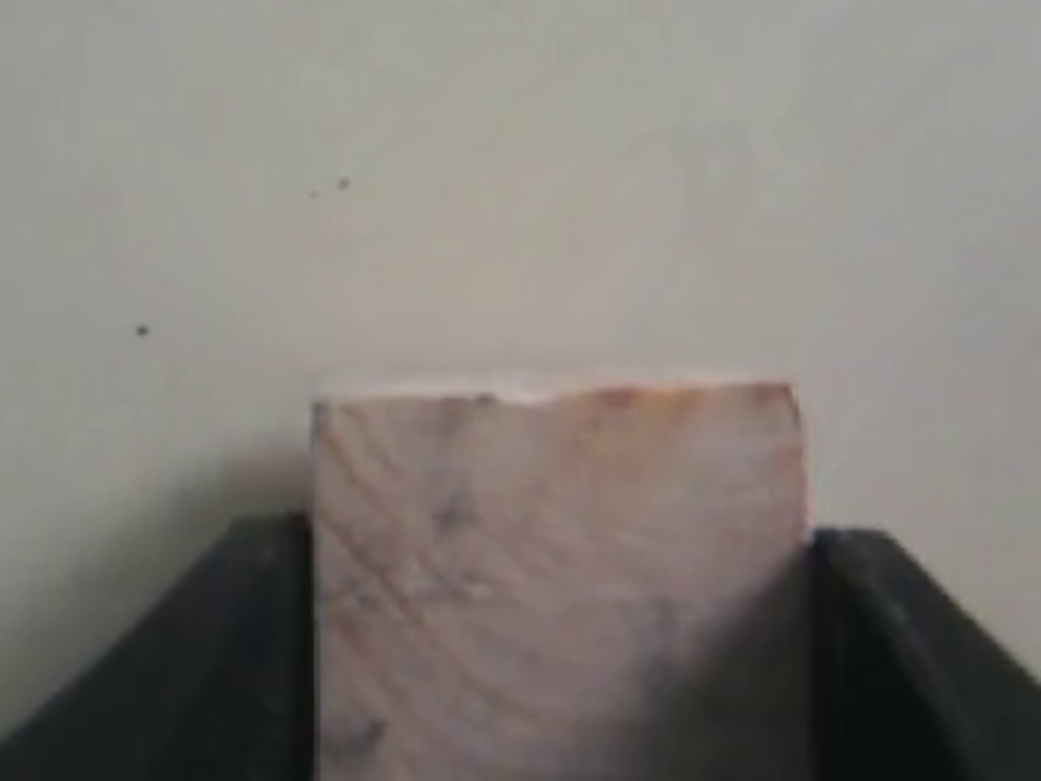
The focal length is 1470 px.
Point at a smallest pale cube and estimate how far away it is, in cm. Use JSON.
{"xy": [560, 576], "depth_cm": 10.9}
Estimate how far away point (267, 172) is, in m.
0.157
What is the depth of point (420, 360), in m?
0.159
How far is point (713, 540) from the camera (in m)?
0.113
